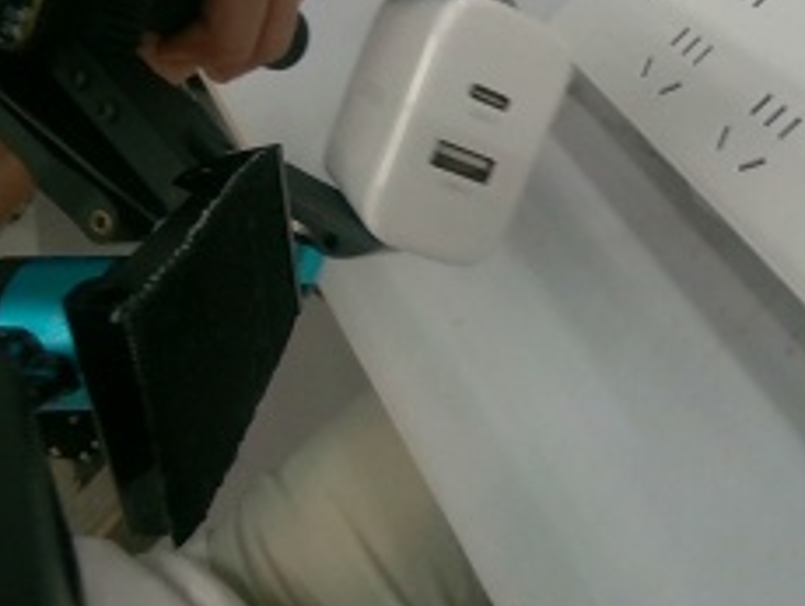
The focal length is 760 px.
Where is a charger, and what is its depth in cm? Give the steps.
Position in the image: (449, 134)
Endpoints: (389, 246), (492, 1)
Size in pixels = √((492 − 389)² + (246 − 1)²) = 266 px
True size ≈ 4.8 cm
Depth = focal length × true size ÷ size in pixels = 760 × 4.8 ÷ 266 = 13.7 cm
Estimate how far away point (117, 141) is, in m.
0.161
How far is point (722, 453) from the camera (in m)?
0.217
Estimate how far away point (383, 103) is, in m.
0.143
